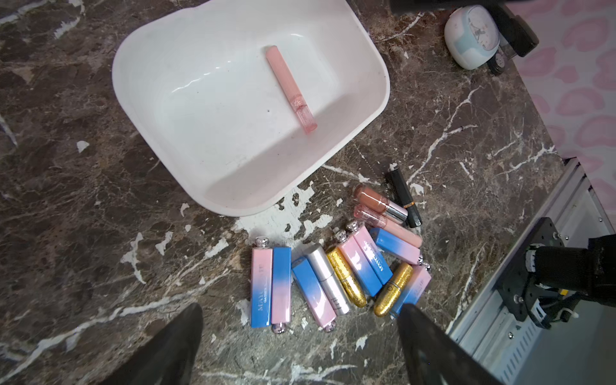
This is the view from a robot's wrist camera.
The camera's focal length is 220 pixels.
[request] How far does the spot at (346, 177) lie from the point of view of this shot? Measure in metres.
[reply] 0.289 metres
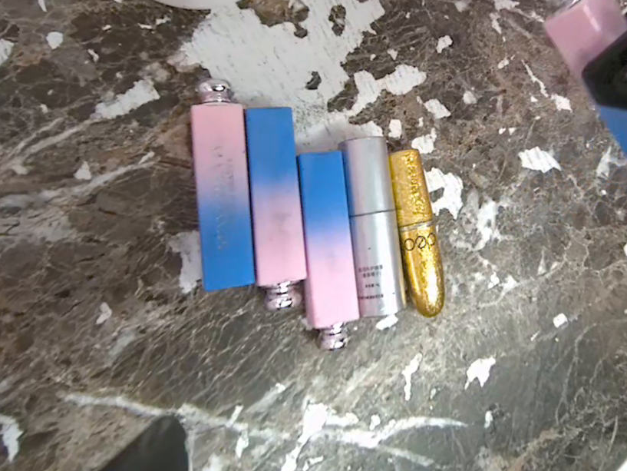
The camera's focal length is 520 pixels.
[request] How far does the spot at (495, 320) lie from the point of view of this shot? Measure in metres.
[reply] 0.264 metres
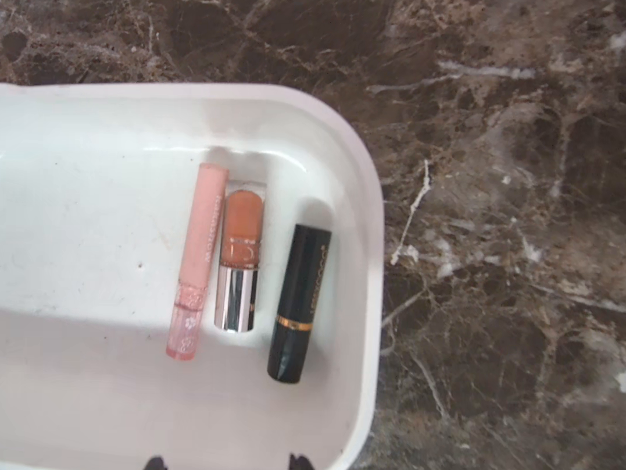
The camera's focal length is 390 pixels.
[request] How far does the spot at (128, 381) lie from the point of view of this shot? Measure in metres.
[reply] 0.218 metres
